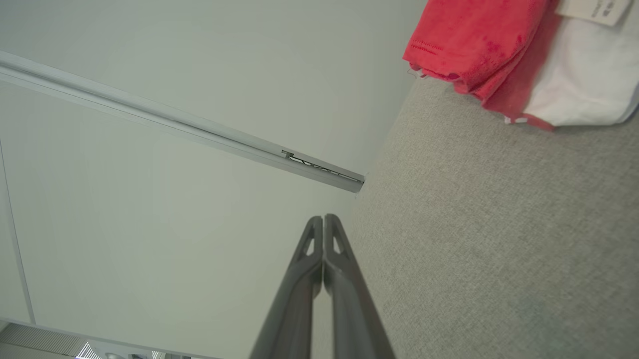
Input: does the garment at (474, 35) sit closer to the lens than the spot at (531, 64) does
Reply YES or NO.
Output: NO
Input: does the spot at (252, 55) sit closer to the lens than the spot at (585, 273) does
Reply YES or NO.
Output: NO
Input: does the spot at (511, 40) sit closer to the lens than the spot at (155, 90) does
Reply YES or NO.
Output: YES
